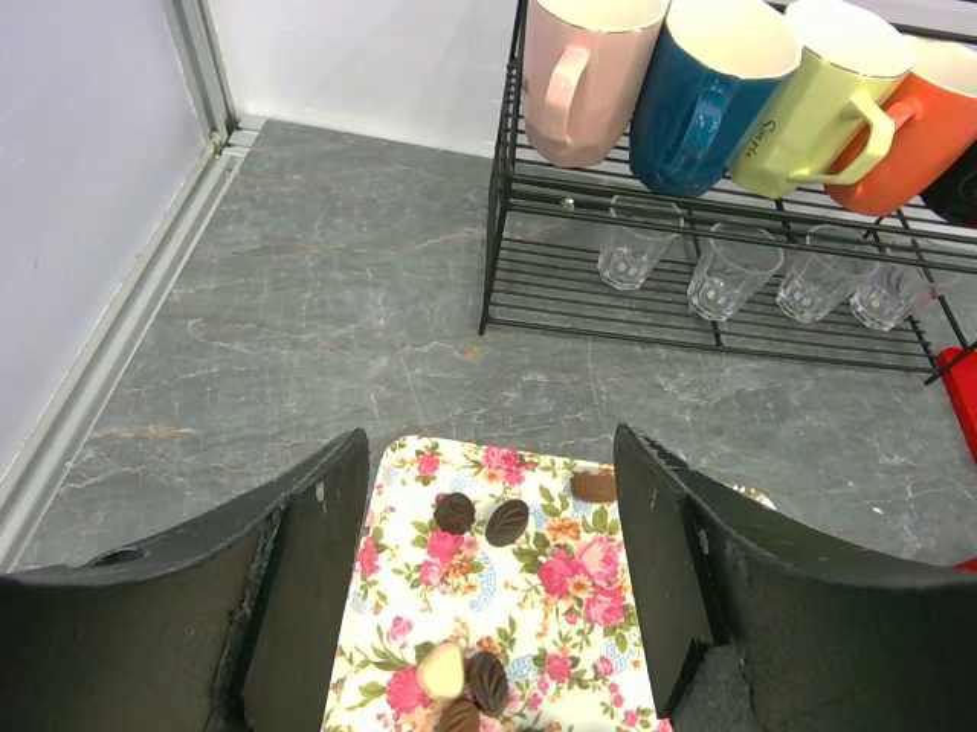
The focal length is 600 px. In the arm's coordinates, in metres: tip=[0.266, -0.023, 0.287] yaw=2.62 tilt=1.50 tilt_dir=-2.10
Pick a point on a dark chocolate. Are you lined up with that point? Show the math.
Dark chocolate: at (510, 519)
Where the gripper would land if lowered straight down: (437, 648)
Gap right in the image ≈ 0.046 m
Gap up in the image ≈ 0.084 m
Image right, in the arm's axes = (cos(yaw), sin(yaw)) = (cos(2.62), sin(2.62)) = (-0.867, 0.498)
Image up, in the arm's axes = (-sin(yaw), cos(yaw)) = (-0.498, -0.867)
Move = gap right × image right + gap up × image up = 0.046 × (-0.867, 0.498) + 0.084 × (-0.498, -0.867) = (-0.082, -0.050) m
Goal = tip + move = (0.266, -0.023) + (-0.082, -0.050) = (0.184, -0.073) m
Length of the move = √((-0.082)² + (-0.050)²) = 0.096 m
Lined up (within 0.02 m)? 0.096 ≥ 0.02, so no
